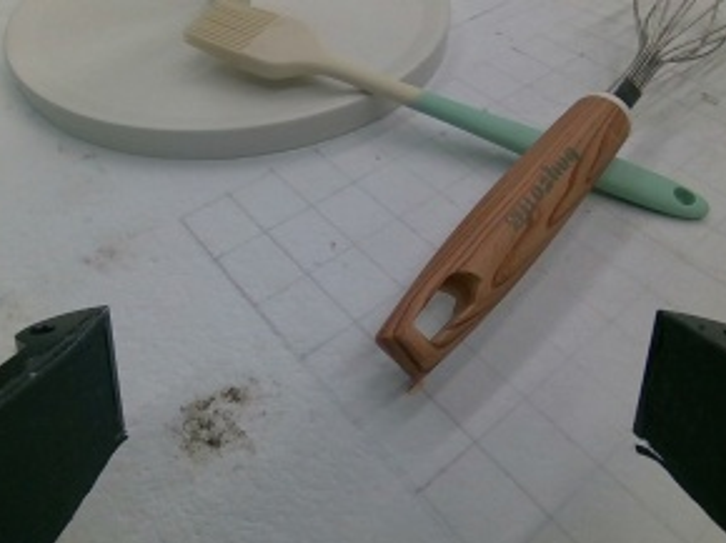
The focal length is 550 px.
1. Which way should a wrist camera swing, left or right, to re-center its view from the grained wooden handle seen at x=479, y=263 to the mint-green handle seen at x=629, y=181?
Right.
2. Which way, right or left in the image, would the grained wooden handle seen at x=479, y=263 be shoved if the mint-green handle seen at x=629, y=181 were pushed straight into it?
Left.
